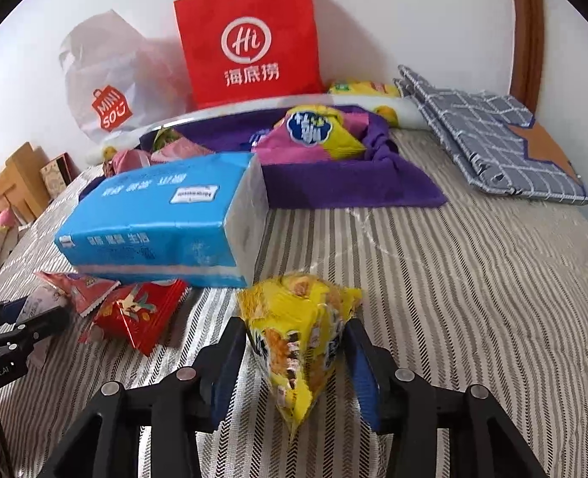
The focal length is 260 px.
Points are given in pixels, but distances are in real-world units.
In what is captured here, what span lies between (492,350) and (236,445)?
0.474 ft

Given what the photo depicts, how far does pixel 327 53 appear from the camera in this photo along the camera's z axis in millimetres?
421

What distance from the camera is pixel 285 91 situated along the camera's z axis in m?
0.39

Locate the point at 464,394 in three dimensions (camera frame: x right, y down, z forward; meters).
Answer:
(0.055, 0.049, 0.060)

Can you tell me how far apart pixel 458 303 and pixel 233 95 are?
445mm

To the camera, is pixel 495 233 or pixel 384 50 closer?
pixel 495 233

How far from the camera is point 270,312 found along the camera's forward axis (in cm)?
9.7

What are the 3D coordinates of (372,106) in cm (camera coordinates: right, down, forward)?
(11.5, -20.0, 34.3)

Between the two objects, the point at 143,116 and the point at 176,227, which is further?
the point at 143,116

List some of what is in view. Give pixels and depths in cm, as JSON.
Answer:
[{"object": "red paper bag", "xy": [251, 41], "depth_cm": 33.0}, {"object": "grey checked cloth", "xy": [497, 139], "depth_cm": 26.3}, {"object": "small red snack bag", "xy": [140, 313], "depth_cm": 12.0}, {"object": "purple towel", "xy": [353, 182], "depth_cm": 19.8}, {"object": "white plastic bag", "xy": [115, 84], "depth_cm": 33.1}, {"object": "yellow snack bag", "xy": [299, 339], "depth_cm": 8.6}]

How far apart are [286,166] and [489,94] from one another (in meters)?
0.48

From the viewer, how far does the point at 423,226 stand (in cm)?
18.8

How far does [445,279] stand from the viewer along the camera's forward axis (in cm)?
14.9

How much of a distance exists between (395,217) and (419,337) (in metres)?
0.10

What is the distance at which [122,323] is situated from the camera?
0.12 m

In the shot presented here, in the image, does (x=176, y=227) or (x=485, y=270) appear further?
(x=485, y=270)

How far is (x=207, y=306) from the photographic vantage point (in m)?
0.15

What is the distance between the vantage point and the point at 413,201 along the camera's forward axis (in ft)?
0.67
